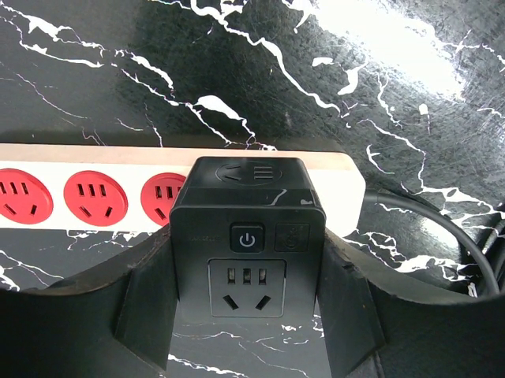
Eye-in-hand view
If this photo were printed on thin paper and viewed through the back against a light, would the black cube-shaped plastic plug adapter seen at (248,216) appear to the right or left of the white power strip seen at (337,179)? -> Right
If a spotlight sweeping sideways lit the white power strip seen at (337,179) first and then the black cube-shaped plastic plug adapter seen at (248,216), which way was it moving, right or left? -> Left
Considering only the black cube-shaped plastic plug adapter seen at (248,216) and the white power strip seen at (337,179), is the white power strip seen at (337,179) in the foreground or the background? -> The background
